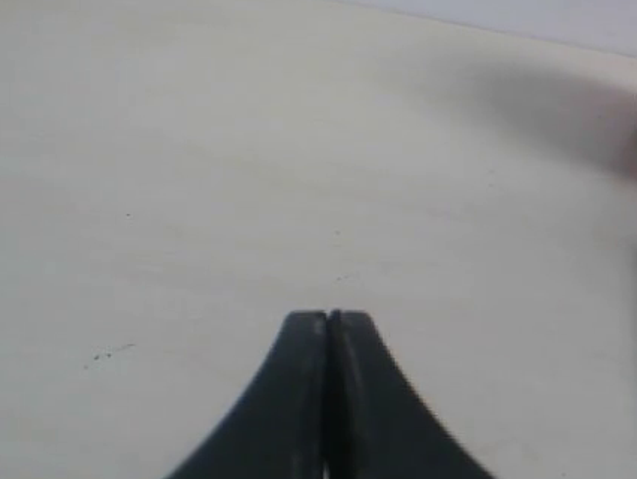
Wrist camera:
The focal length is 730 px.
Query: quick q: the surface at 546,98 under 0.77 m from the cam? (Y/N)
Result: Y.
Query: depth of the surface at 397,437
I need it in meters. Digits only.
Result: 0.082
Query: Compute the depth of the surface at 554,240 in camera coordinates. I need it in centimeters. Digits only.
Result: 43.5
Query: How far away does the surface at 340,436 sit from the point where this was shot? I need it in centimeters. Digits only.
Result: 9.6
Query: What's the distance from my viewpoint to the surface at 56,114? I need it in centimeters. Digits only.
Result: 46.1
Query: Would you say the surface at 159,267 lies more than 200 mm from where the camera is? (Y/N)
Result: Y.
